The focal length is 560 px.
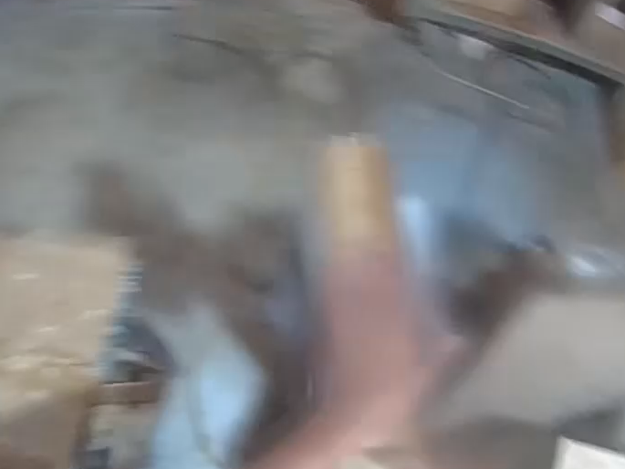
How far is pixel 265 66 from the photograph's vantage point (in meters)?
1.811

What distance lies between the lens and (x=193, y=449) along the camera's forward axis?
128.5 centimetres

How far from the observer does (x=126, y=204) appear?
61.85 inches

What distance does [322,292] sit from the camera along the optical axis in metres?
0.579

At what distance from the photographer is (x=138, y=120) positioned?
66.20 inches

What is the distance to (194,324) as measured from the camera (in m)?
1.493

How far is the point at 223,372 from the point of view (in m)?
1.457

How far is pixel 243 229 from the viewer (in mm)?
1673

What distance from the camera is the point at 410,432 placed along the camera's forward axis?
525 millimetres
